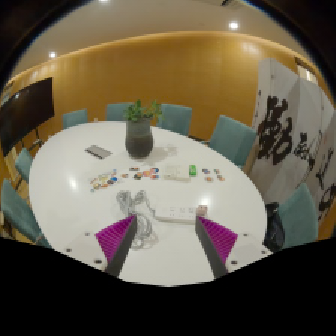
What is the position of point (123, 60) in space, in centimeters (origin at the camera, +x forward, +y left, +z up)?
(225.7, 109.8, 263.8)

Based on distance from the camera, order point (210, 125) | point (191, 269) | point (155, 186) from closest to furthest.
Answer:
1. point (191, 269)
2. point (155, 186)
3. point (210, 125)

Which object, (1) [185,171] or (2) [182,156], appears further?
(2) [182,156]

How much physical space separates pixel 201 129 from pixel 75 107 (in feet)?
10.990

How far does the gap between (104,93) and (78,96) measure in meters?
0.766

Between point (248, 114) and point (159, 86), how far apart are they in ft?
6.659

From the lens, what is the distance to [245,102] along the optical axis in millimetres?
1873

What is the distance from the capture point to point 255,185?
140.7 centimetres

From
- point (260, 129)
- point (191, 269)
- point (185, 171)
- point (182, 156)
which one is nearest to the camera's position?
point (191, 269)

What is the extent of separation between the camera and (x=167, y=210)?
0.543 meters

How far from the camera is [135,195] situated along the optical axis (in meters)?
0.635

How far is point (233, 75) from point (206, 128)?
1316 millimetres

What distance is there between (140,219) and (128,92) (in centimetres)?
323.6

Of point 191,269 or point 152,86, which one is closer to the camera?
point 191,269

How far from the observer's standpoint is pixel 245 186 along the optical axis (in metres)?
0.723

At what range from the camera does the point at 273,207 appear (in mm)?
638

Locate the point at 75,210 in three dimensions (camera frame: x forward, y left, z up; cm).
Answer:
(50.9, 46.4, -21.7)

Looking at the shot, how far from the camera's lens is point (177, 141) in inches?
45.87

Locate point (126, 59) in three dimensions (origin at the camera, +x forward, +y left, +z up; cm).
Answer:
(224.0, 101.9, 266.1)

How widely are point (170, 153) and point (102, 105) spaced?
296.4 cm

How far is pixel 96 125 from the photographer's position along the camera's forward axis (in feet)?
5.069

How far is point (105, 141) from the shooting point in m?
1.120

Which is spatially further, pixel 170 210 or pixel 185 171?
pixel 185 171
